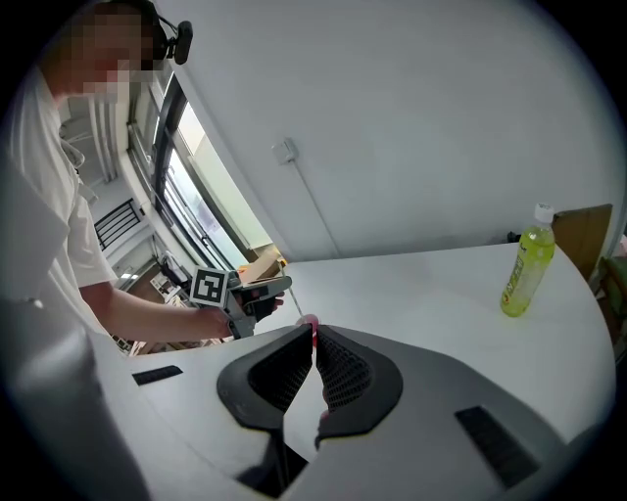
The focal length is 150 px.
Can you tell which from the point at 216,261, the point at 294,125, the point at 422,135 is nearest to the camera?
the point at 422,135

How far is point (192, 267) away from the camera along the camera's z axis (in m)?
3.045

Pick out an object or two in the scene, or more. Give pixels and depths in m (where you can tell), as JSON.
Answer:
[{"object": "bottle", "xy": [527, 269]}, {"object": "cup", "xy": [311, 318], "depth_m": 0.345}]

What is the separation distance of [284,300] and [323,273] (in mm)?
196

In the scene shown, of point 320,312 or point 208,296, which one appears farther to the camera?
point 320,312

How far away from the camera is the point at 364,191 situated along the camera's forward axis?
525 millimetres

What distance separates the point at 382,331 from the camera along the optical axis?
30.0 centimetres

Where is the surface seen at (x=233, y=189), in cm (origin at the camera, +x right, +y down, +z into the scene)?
(-74.8, -56.3, 121.4)

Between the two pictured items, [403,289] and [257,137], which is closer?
[403,289]

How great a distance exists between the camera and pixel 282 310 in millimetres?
536

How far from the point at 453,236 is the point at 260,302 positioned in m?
0.703

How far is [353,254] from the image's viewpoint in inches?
28.47

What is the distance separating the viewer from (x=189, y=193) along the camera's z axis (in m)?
1.558

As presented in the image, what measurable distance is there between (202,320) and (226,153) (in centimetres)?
79.1

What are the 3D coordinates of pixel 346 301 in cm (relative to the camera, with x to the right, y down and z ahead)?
(9.5, 15.6, 43.0)

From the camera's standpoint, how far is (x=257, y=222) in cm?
135.5

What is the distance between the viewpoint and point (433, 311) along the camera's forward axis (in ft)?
0.879

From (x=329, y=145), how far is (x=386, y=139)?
199mm
